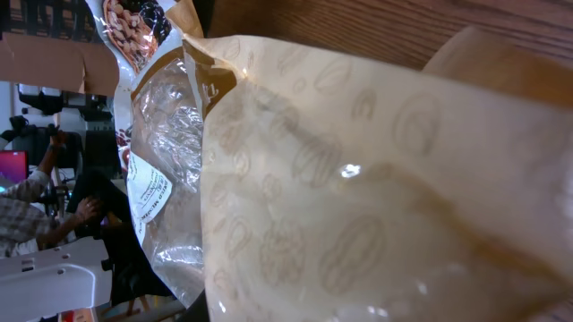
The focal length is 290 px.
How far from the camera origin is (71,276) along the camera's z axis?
0.972 feet

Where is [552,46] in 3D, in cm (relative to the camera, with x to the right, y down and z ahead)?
(16.4, -6.9, 17.5)

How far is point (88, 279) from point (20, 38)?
0.47m

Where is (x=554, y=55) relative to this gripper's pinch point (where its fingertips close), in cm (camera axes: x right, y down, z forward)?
(16.4, -9.9, 8.0)

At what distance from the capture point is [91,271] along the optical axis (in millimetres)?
305

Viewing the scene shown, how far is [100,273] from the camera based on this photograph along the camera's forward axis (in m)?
0.31

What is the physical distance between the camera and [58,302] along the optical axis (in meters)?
0.30

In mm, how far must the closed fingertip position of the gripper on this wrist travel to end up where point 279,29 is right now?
324

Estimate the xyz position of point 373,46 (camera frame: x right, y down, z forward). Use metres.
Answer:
(0.081, -0.103, 0.263)

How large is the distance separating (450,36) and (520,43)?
1.75 inches

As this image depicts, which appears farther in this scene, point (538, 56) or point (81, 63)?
point (81, 63)

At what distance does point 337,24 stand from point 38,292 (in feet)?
1.30

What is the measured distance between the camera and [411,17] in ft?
0.78

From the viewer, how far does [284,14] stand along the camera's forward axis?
1.137 feet

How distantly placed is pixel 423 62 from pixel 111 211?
2.05 metres

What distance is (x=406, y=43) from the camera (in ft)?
0.79

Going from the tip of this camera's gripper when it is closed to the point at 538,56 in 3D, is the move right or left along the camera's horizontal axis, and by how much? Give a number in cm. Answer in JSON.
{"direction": "right", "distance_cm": 16.0}

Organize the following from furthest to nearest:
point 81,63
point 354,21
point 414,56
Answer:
point 81,63
point 354,21
point 414,56

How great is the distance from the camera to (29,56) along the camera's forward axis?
1.716ft

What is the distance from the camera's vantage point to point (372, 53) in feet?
0.87

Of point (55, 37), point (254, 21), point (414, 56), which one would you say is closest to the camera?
point (414, 56)

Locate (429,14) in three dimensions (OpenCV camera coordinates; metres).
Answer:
(0.114, -0.114, 0.227)

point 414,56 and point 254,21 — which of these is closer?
point 414,56

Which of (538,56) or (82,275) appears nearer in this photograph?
(538,56)

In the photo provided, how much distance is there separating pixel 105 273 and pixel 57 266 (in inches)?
1.72

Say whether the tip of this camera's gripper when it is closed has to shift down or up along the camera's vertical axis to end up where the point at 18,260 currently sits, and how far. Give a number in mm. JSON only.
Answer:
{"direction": "down", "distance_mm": 63}
